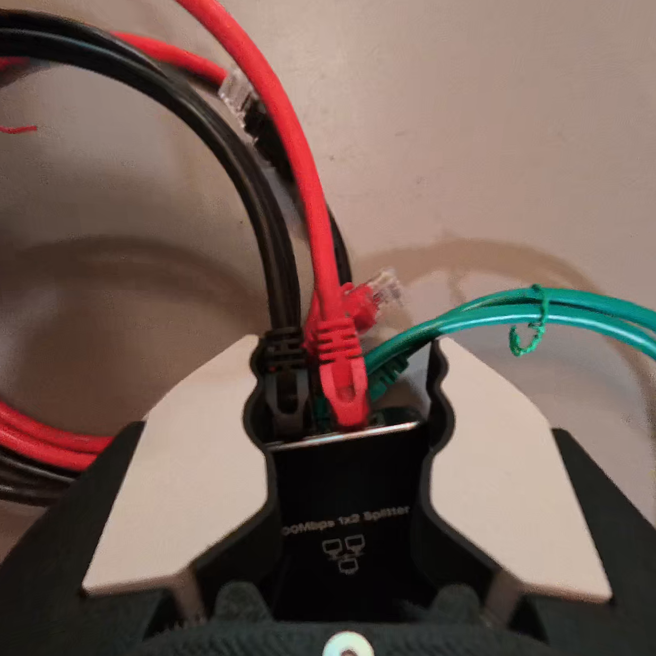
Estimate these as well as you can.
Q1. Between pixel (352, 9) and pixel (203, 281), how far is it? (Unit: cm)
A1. ~12.4 centimeters

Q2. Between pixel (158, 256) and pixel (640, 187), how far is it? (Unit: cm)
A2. ~18.8 centimeters

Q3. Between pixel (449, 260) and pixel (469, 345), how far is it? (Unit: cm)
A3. ~3.3 centimeters

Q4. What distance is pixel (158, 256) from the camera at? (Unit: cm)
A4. ~16.0 centimeters

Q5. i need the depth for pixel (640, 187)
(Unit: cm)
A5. ~17.0 centimeters

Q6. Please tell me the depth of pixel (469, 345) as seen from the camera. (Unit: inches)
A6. ~6.2 inches

